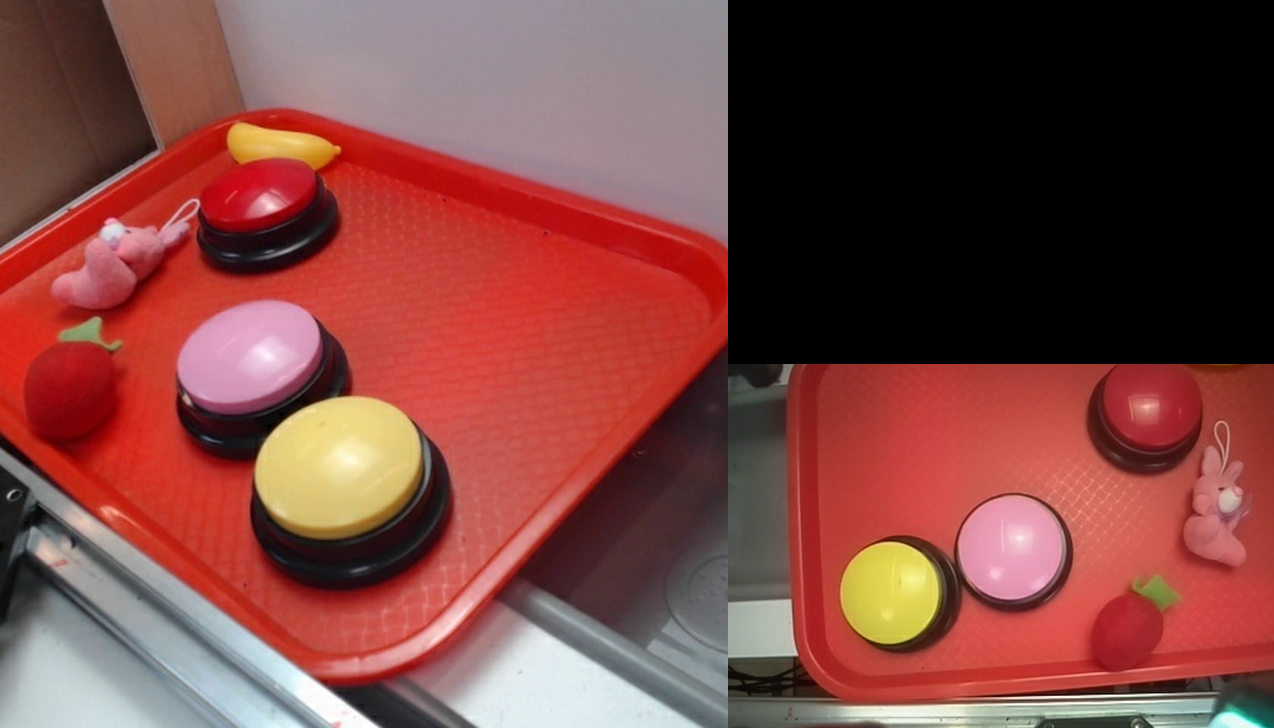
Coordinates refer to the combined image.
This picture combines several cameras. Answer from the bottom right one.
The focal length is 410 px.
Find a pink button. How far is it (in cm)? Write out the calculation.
Pixel: (1013, 549)
Opposite edges: (956, 551), (1070, 551)
Span in pixels = 1070 − 956 = 114 px
Real span ≈ 8.4 cm
Distance = focal length × real span / span in pixels = 410 × 8.4 / 114 = 30.2 cm
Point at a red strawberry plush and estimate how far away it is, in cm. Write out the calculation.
Pixel: (1127, 629)
Opposite edges: (1098, 660), (1169, 589)
Span in pixels = √((1169 − 1098)² + (660 − 589)²) = 100 px
Real span ≈ 7.3 cm
Distance = focal length × real span / span in pixels = 410 × 7.3 / 100 = 29.9 cm
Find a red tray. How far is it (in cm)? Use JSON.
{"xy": [821, 447], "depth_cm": 33.5}
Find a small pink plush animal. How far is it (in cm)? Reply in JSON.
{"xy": [1216, 512], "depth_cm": 28.9}
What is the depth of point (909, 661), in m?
0.32
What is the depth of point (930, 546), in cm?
31.8
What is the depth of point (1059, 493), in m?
0.33
